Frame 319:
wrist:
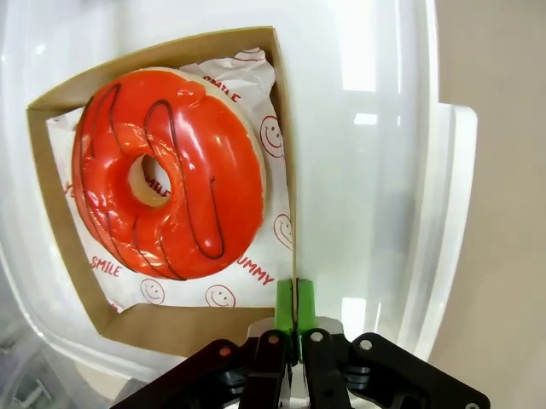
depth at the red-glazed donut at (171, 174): 103 millimetres
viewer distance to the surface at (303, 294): 133 millimetres
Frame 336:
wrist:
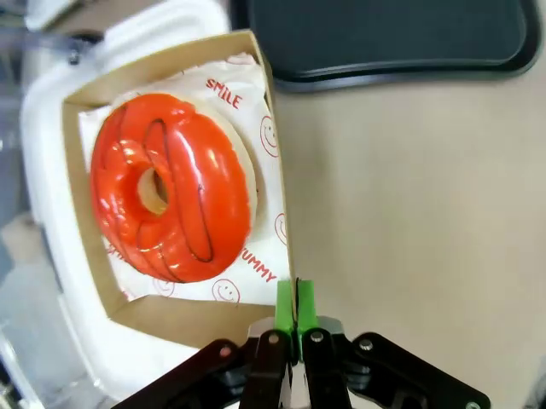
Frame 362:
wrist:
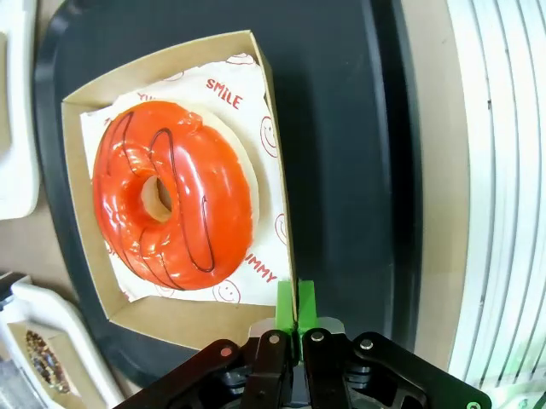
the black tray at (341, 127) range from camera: 151 millimetres
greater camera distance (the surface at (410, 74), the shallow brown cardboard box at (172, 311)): the shallow brown cardboard box at (172, 311)
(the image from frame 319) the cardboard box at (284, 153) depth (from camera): 126 millimetres
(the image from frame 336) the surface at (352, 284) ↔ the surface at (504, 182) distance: 162 millimetres
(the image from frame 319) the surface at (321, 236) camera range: 145 millimetres
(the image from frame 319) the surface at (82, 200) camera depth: 111 millimetres
